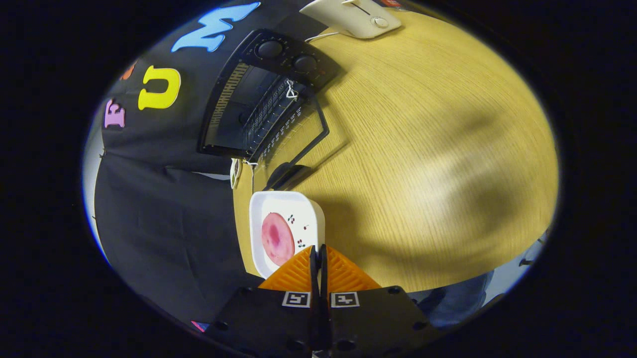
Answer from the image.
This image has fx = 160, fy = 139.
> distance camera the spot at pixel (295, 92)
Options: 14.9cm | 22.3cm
22.3cm
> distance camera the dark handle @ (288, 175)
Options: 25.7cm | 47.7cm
25.7cm
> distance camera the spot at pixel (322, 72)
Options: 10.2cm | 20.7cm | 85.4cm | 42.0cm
20.7cm
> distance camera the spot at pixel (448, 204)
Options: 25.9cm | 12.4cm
12.4cm
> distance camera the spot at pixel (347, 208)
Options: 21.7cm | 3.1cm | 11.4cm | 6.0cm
21.7cm
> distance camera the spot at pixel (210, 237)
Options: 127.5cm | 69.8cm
69.8cm
